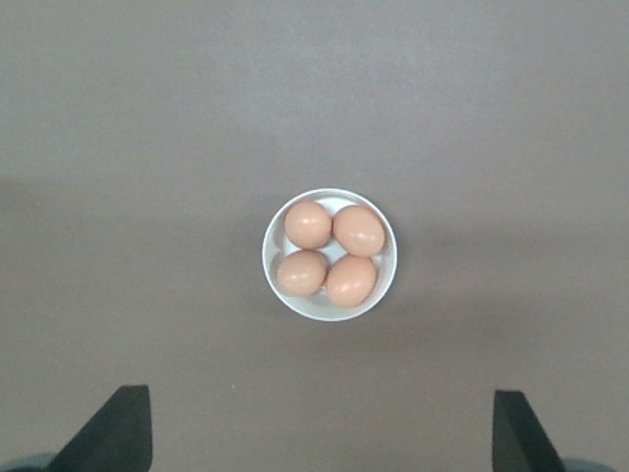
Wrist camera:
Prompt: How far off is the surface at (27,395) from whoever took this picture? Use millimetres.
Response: The depth is 625 millimetres.

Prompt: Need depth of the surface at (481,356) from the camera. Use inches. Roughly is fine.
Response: 22 inches from the camera.

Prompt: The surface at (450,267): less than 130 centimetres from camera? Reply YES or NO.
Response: YES.

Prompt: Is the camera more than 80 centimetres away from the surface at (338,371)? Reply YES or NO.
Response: NO.

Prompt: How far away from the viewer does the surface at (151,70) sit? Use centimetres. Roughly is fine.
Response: Depth: 56 centimetres.

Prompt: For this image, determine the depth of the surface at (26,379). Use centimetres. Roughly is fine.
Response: That's 62 centimetres.

